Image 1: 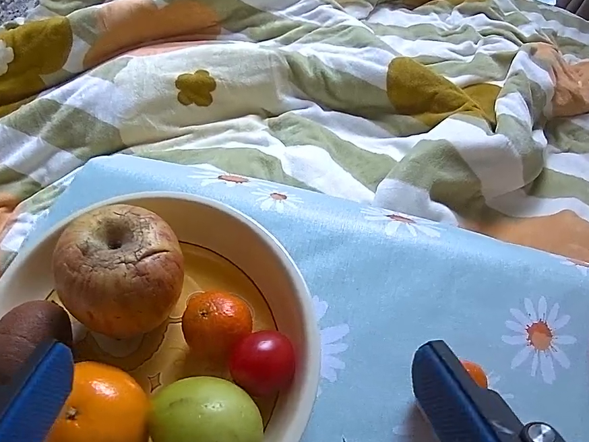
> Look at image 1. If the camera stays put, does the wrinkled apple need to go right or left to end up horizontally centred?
right
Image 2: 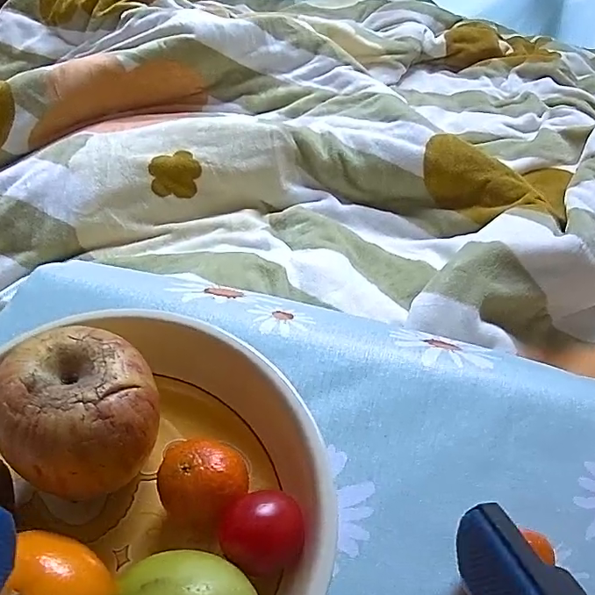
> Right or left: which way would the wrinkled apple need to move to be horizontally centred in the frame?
right
